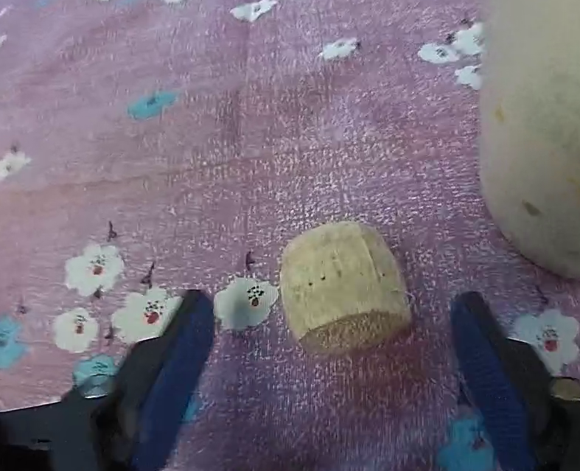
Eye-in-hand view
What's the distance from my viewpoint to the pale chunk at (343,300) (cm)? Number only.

10.9

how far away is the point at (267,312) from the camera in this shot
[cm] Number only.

14.0

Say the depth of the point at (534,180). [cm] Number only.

10.2

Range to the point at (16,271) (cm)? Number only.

16.7

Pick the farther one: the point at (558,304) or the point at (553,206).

point at (558,304)

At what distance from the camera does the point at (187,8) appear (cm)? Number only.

25.2

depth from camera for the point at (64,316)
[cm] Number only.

15.3

